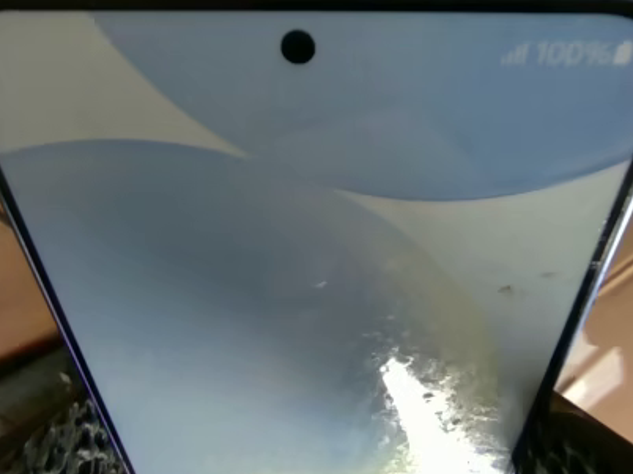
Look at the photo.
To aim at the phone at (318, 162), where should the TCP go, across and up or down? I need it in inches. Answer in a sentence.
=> The in-plane displacement between the gripper axis and the phone at (318, 162) amounts to 0.0 in right and 2.1 in up.
